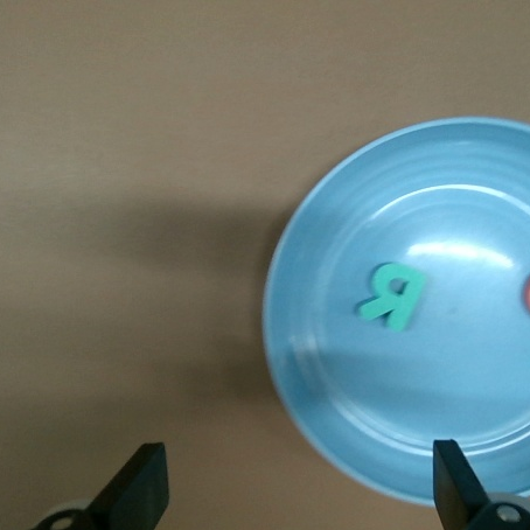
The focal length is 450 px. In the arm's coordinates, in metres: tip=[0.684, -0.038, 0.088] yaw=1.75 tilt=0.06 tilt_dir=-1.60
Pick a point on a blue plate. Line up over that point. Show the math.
Blue plate: pixel (306, 386)
Spot straight below the gripper: (317, 378)
Offset right in the picture ≈ -0.006 m
Offset up in the picture ≈ -0.003 m
Picture right, in the arm's axes = (cos(yaw), sin(yaw)) = (cos(1.75), sin(1.75)) = (-0.178, 0.984)
Picture up, in the arm's axes = (-sin(yaw), cos(yaw)) = (-0.984, -0.178)
Move = offset right × picture right + offset up × picture up = -0.006 × (-0.178, 0.984) + (-0.003) × (-0.984, -0.178) = (0.004, -0.005) m
New position = tip + move = (0.684, -0.038) + (0.004, -0.005) = (0.688, -0.043) m
Length of the move = √(0.004² + (-0.005)²) = 0.006 m
Lined up to begin with (within 0.02 m)? 0.006 < 0.02, so yes
